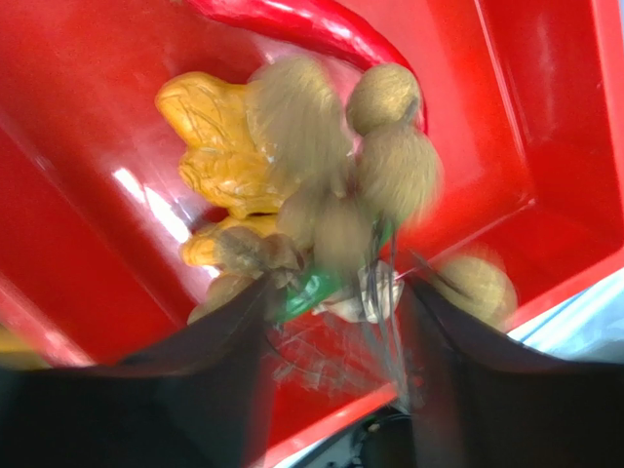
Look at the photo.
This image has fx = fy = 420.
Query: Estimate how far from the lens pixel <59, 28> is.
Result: 8 in
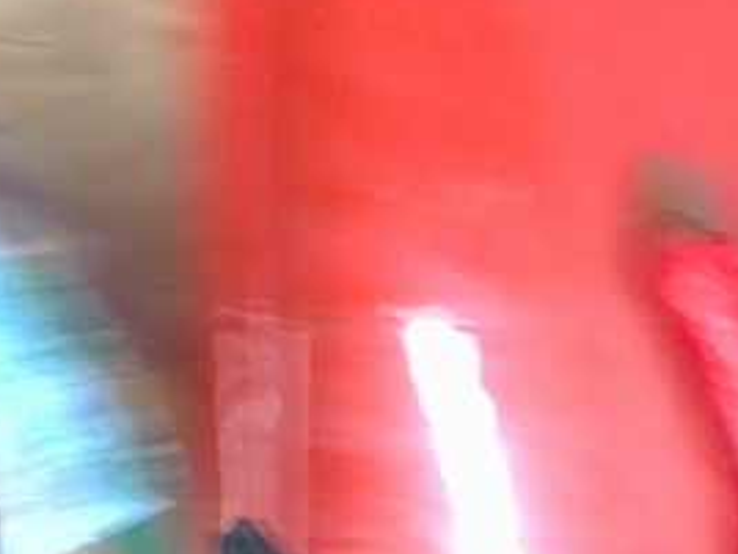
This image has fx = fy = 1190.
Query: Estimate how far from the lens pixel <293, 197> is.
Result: 16 in
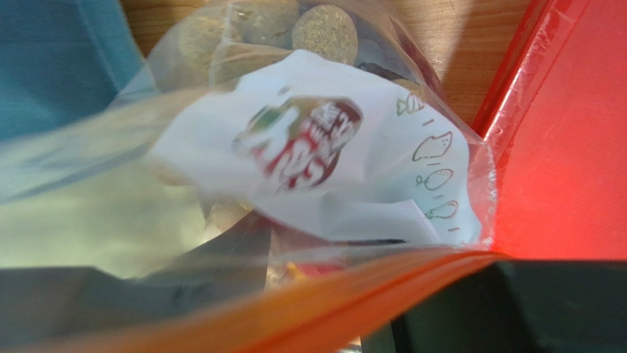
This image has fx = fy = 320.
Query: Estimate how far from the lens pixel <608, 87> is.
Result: 7 in
